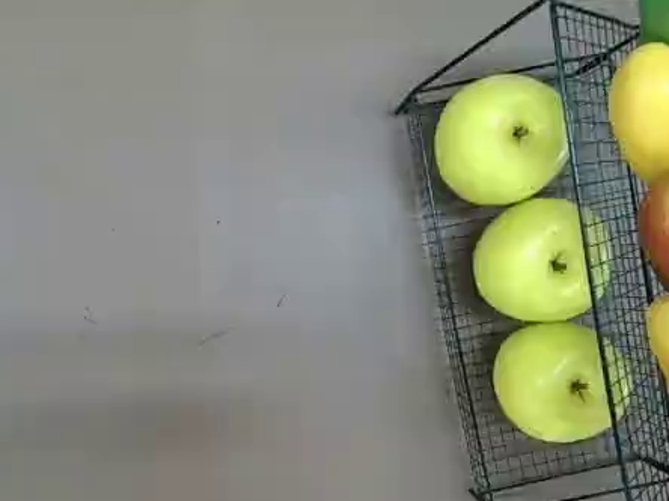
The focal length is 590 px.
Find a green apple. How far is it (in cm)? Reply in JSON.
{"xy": [499, 134], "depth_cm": 46.9}
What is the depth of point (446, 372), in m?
0.583
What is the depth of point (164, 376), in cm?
58.1
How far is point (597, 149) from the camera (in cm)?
55.0
